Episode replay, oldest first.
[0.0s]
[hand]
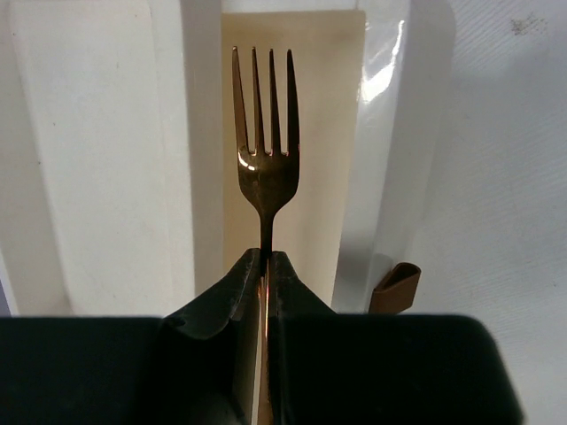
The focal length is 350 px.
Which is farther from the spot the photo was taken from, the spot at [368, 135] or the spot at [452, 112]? spot at [452, 112]
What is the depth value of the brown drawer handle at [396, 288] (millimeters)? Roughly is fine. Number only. 155
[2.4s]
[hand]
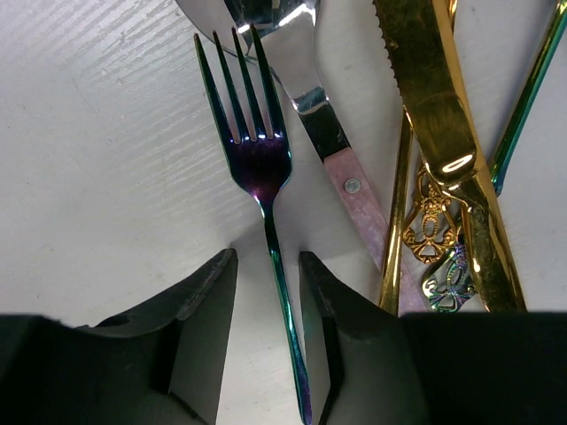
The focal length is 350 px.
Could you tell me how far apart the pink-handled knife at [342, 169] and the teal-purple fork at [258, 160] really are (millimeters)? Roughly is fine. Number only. 30
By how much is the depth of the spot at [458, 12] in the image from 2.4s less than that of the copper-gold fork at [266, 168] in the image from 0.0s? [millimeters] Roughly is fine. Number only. 32
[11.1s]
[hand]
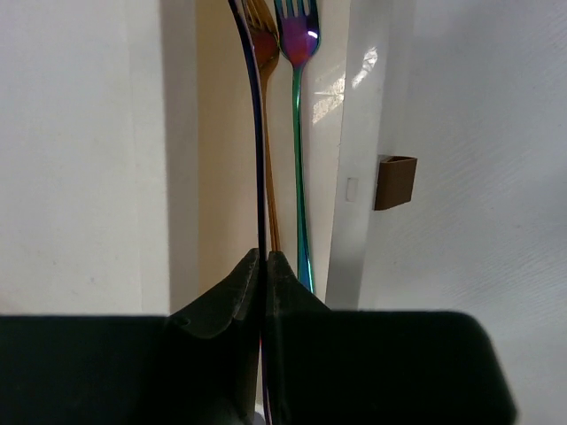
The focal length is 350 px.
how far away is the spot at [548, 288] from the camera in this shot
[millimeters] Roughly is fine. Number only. 299
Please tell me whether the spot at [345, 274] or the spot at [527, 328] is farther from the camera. spot at [527, 328]
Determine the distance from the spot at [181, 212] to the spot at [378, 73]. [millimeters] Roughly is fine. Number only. 92
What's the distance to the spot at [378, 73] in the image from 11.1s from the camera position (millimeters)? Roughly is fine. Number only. 115
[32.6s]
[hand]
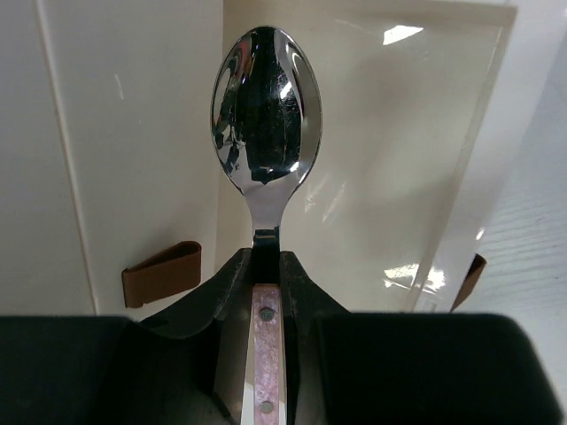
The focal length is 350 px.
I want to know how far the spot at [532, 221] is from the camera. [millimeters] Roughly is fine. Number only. 184
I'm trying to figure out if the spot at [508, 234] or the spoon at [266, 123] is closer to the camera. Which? spoon at [266, 123]
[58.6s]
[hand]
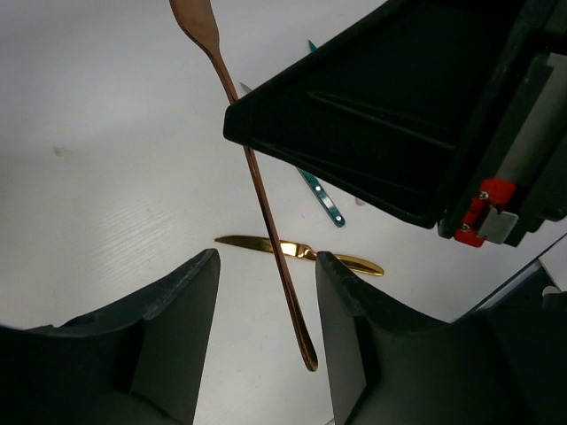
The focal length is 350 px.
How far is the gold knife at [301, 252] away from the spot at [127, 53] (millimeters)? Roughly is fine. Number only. 346
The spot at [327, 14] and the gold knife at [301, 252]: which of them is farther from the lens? spot at [327, 14]
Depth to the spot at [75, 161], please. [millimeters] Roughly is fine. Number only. 412
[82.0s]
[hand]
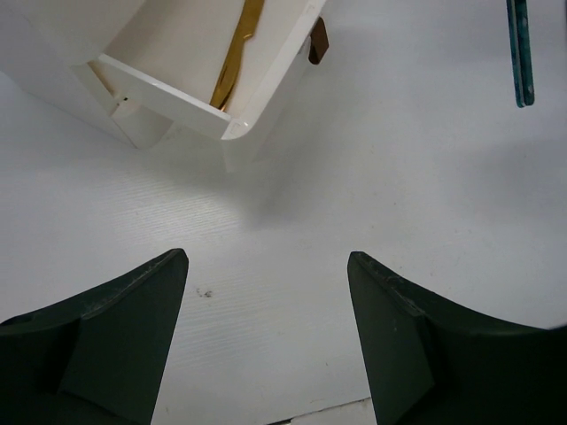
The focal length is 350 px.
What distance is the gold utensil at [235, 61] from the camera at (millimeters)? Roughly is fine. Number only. 324
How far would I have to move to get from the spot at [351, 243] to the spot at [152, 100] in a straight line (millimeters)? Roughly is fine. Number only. 243
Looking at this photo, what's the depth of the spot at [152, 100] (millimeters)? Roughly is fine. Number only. 279
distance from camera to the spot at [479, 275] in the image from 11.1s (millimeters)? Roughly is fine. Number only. 322
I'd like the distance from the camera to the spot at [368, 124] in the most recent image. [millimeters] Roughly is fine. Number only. 415
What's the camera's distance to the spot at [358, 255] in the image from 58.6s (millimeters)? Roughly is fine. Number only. 445
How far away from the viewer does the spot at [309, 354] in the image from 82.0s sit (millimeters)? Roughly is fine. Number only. 355
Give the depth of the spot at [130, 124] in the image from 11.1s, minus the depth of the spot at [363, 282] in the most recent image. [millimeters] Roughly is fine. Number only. 21
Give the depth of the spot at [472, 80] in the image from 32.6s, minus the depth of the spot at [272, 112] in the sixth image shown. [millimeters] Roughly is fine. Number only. -116
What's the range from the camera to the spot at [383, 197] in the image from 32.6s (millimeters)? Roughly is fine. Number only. 218
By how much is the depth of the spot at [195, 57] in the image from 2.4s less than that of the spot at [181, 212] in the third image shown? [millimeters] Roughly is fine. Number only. 34
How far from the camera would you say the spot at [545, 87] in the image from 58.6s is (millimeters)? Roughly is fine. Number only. 74
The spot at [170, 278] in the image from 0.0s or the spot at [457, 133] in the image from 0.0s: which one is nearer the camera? spot at [170, 278] in the image from 0.0s
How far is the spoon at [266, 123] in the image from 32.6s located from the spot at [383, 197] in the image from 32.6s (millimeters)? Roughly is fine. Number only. 126
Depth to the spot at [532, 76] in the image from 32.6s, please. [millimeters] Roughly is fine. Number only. 160
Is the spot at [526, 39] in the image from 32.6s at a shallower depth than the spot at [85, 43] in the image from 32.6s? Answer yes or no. no
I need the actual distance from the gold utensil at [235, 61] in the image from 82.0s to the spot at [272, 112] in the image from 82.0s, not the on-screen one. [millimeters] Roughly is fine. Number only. 79
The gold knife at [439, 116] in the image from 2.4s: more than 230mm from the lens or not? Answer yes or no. no
